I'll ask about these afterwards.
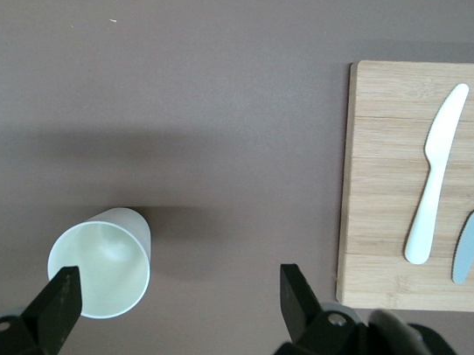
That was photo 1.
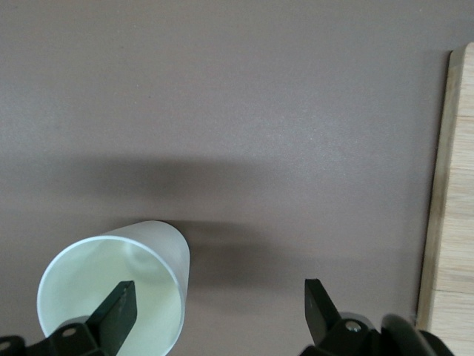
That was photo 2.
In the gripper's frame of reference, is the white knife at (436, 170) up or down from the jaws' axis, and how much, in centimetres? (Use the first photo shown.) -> 1.9 centimetres up
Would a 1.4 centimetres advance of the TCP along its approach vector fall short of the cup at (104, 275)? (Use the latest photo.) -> Yep
